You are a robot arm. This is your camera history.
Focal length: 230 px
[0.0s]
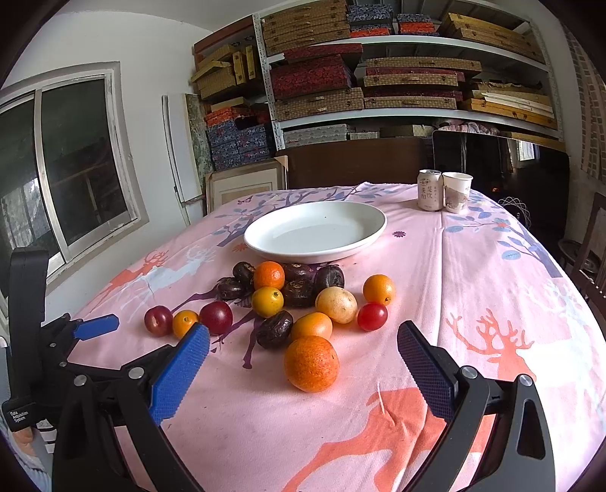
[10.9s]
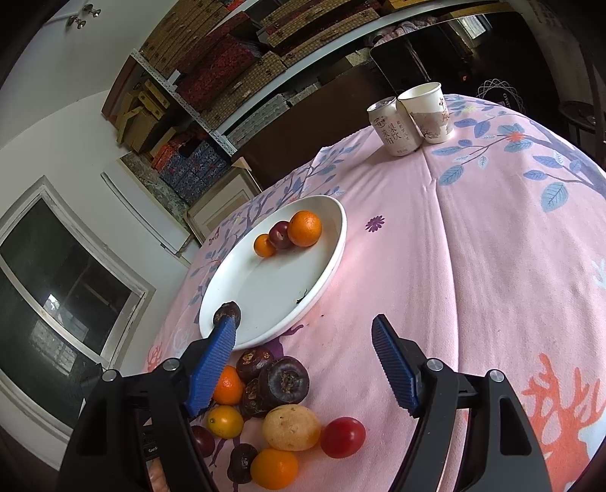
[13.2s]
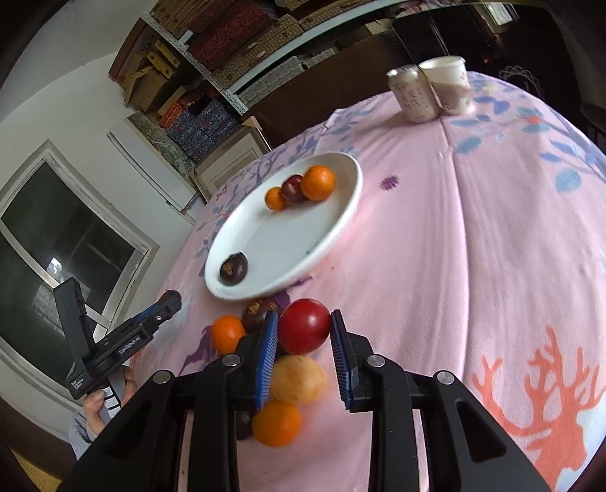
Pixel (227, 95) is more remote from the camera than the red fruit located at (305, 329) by 35 inches.
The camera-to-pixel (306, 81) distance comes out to 35 inches.
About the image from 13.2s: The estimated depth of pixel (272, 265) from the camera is 11 inches.
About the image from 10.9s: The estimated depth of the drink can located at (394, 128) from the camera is 11 inches.
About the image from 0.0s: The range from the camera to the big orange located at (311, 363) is 6 inches.
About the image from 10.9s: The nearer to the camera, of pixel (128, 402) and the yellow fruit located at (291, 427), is pixel (128, 402).
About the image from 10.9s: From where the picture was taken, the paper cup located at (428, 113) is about 10 inches away.
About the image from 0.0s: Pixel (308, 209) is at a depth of 20 inches.
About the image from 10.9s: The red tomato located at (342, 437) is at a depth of 4 inches.
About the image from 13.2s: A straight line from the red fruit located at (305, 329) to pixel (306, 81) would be 46 inches long.
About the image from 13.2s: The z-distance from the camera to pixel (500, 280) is 5 inches.
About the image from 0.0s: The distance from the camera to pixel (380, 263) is 13 inches.
